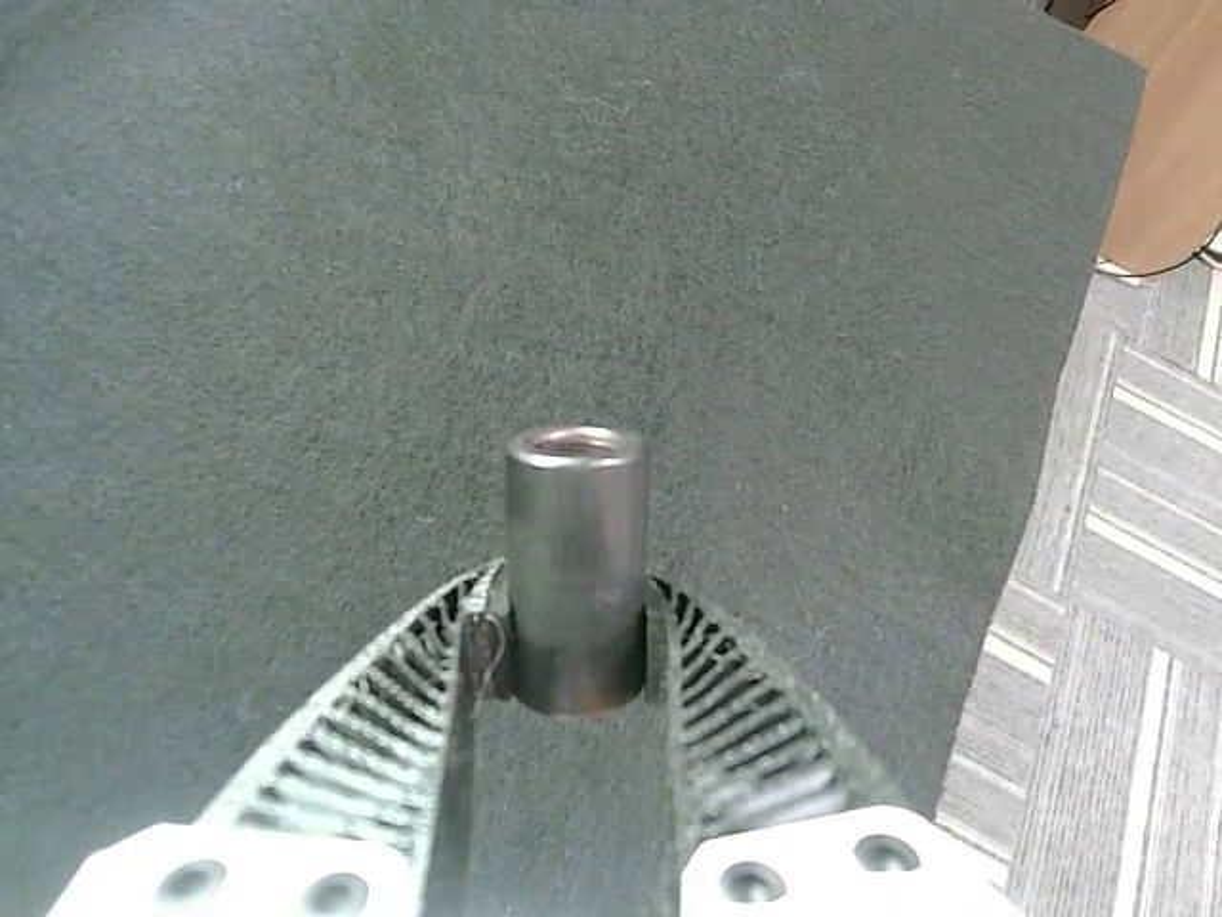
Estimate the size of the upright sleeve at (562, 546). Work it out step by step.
True size ≈ 4.0 cm
Edge pixels: (562, 426), (562, 715)
Size in pixels = 715 - 426 = 289 px
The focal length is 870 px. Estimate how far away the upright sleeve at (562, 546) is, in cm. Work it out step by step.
Depth = focal length * true size / size in pixels = 870 * 4.0 / 289 = 12.0 cm
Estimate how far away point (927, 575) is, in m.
0.214
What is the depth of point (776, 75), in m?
0.284
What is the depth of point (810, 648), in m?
0.199
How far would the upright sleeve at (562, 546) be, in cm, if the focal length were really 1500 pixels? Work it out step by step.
Depth = focal length * true size / size in pixels = 1500 * 4.0 / 289 = 20.8 cm
